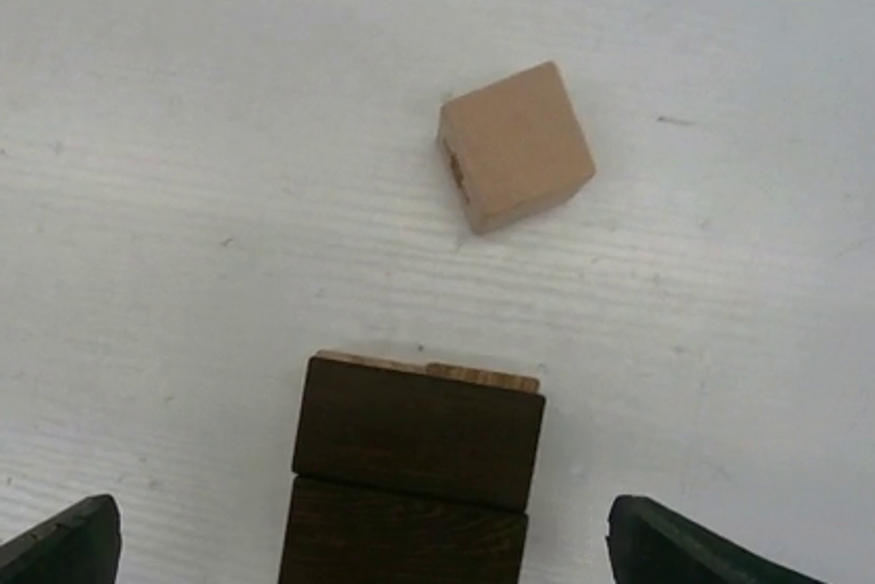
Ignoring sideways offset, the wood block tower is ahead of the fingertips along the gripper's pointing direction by 3 cm.
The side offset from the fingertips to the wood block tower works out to 1 cm right.
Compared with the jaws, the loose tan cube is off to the right.
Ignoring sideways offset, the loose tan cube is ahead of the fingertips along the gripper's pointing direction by 9 cm.
